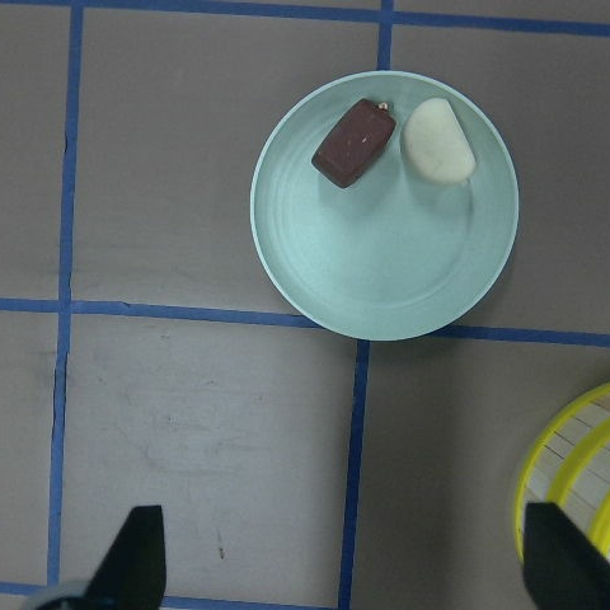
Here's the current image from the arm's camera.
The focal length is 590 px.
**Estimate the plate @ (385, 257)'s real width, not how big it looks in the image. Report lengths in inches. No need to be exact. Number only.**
8

